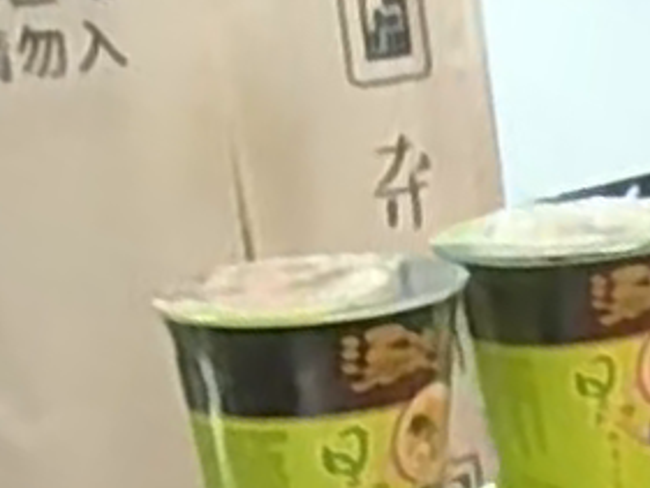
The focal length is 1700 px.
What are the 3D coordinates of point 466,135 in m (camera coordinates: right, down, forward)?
(0.194, -0.150, 2.361)

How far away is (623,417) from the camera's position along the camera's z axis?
0.671 metres

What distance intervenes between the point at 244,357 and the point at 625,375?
15.5 cm

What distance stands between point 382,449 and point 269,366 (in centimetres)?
5.1

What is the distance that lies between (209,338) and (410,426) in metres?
0.079

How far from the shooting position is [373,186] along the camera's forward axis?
89.92 inches

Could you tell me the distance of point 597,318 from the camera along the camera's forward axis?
66.2 cm

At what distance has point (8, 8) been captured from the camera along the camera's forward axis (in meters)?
2.155

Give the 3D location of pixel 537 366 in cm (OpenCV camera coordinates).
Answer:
(8.5, 4.9, 67.8)

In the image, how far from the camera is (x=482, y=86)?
2.383 metres

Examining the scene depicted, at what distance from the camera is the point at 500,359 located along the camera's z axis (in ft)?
2.256

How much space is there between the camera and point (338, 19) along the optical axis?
231.8 centimetres

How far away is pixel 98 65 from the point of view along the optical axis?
214.4 centimetres

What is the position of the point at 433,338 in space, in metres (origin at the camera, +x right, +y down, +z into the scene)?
(0.040, 0.035, 0.626)

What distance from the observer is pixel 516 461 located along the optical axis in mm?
690

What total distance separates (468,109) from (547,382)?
1.713 m
